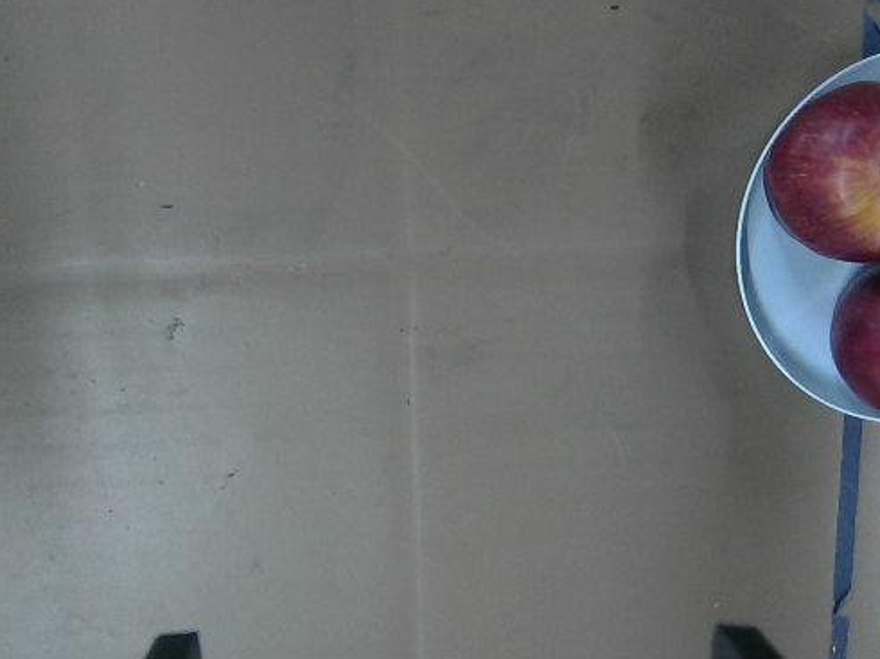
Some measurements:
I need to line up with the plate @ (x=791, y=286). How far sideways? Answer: 18.8 centimeters to the right
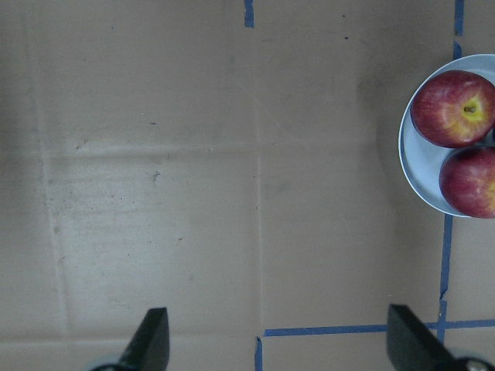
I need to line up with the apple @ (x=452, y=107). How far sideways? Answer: 18.4 centimeters to the right
